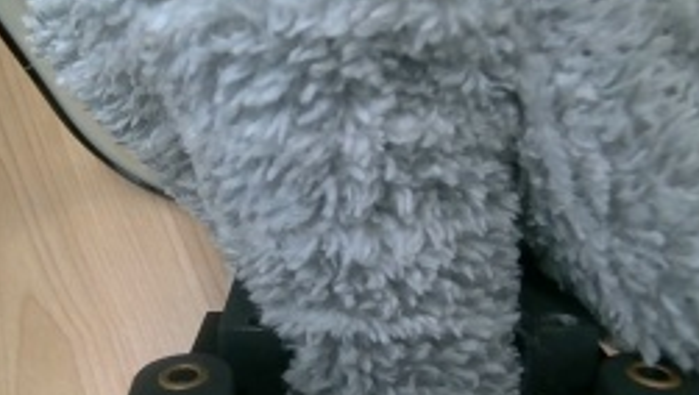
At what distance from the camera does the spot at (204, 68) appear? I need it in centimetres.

From the lens, the spot at (204, 68) is about 6.8 centimetres away.

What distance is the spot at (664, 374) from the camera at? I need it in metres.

In this image, the depth of the spot at (664, 374) is roughly 0.073 metres.

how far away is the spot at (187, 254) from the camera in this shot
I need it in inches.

The depth of the spot at (187, 254) is 6.7 inches.

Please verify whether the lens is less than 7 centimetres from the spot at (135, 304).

no

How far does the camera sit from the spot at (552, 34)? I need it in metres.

The spot at (552, 34) sits 0.069 metres from the camera.

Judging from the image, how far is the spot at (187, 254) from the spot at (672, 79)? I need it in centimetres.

The straight-line distance between the spot at (187, 254) and the spot at (672, 79) is 13.4 centimetres.

